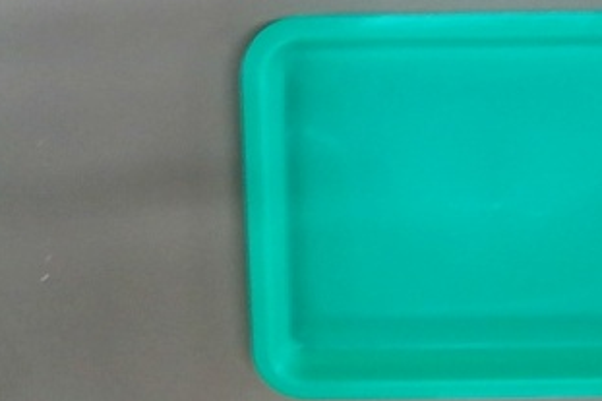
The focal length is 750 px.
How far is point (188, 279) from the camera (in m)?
0.528
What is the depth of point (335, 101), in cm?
49.2
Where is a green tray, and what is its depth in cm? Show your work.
Location: (504, 204)
Edges: (512, 14), (516, 396)
Apparent size = sqrt((516 - 512)^2 + (396 - 14)^2) = 382 px
True size ≈ 26.1 cm
Depth = focal length * true size / apparent size = 750 * 26.1 / 382 = 51.2 cm
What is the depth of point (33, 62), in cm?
48.8
